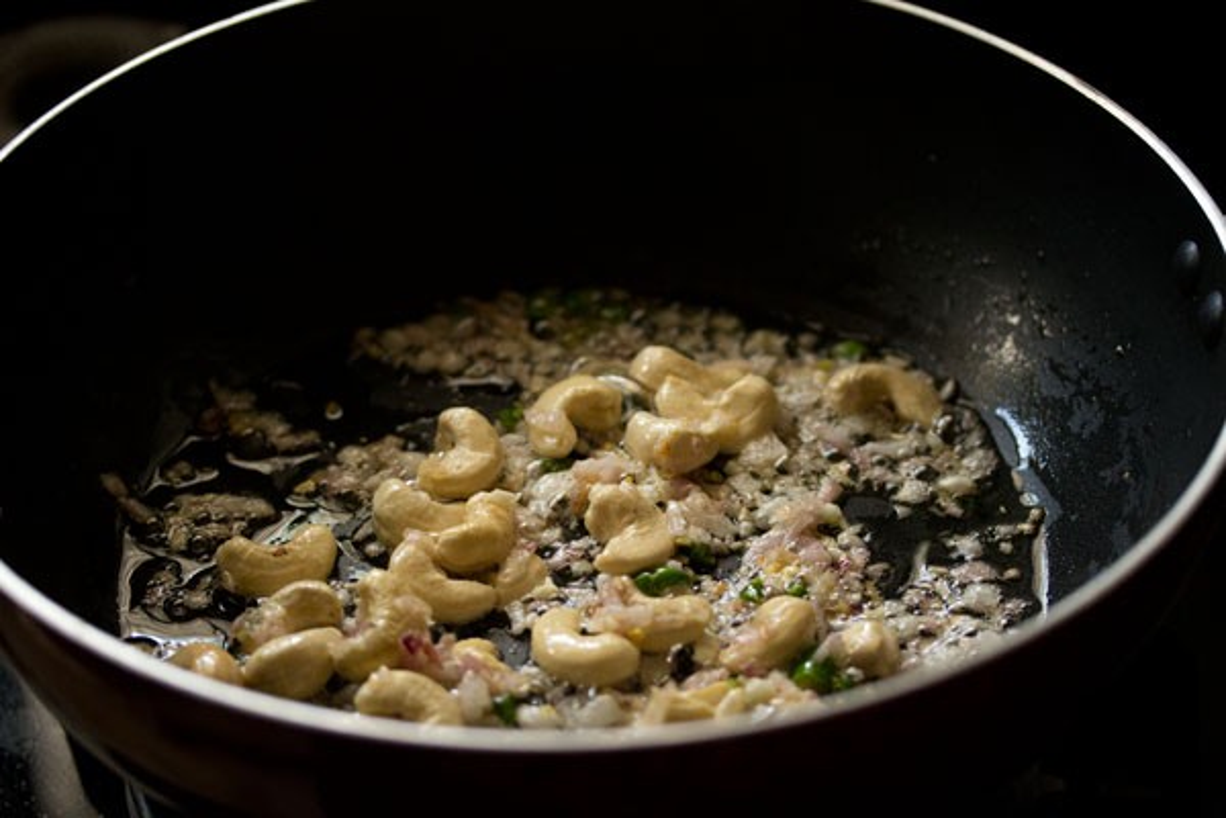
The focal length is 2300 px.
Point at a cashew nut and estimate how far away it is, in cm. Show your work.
Pixel: (722, 410)
Edges: (656, 399), (777, 416)
Size in pixels = √((777 - 656)² + (416 - 399)²) = 122 px
Real size ≈ 2.5 cm
Distance = focal length · real size / size in pixels = 2300 · 2.5 / 122 = 47.1 cm
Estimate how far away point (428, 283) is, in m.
0.524
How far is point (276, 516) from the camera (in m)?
0.464
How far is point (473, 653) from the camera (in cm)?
42.0
